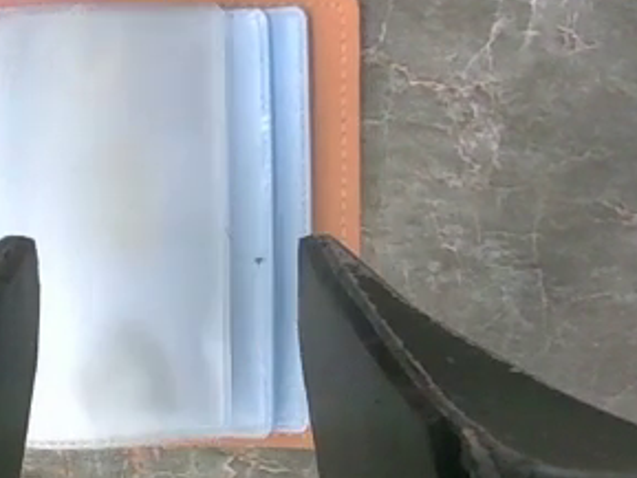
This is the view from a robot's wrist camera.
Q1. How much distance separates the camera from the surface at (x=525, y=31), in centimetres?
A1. 22.5

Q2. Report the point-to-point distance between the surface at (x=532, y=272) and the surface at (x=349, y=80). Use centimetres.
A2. 6.1

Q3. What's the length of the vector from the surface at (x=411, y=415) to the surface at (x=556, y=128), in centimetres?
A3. 15.7

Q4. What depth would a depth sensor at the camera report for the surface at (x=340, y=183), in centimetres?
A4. 22.2

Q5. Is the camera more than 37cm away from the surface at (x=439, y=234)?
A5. no

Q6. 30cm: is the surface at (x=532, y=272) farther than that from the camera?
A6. no

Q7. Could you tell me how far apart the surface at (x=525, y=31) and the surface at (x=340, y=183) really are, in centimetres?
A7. 5.5

